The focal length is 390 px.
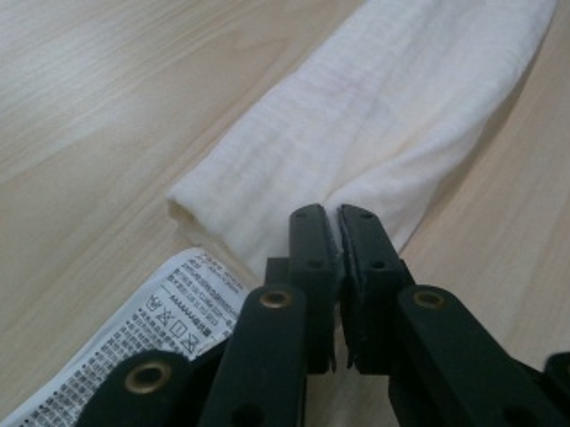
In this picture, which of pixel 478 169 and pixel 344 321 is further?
pixel 478 169

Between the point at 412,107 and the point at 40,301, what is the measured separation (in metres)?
0.141

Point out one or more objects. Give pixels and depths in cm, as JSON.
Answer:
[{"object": "printed care label", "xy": [143, 335], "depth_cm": 10.8}, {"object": "white cloth", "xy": [380, 114], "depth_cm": 14.3}]

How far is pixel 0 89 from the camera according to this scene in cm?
16.0

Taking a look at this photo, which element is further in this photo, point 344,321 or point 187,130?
point 187,130

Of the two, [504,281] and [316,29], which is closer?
[504,281]

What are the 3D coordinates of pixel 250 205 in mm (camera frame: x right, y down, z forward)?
(-10, -2, 110)

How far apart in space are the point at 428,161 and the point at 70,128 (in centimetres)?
13.2

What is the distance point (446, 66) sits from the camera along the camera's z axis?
16.3 cm

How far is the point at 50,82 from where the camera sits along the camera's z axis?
6.38 inches

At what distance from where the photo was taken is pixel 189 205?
0.371ft

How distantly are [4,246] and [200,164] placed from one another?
67 millimetres

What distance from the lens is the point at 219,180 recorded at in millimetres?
115

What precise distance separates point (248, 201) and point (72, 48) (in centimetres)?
12.6

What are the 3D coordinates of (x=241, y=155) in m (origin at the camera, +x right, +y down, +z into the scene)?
(-0.014, -0.018, 0.123)

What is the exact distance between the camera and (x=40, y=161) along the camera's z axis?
141mm

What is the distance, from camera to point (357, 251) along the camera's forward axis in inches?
3.17

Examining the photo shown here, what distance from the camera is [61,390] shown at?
0.101m
